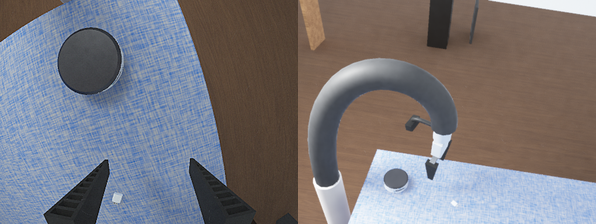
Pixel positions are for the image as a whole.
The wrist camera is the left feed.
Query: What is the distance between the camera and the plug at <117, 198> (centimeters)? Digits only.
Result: 26.5
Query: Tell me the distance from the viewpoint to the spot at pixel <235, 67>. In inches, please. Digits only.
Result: 38.2
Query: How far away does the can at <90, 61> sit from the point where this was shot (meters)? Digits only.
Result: 0.195
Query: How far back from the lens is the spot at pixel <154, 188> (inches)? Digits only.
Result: 10.6
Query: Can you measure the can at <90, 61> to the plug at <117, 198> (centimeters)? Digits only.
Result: 21.7
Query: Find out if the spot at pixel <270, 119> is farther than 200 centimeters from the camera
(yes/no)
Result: No.
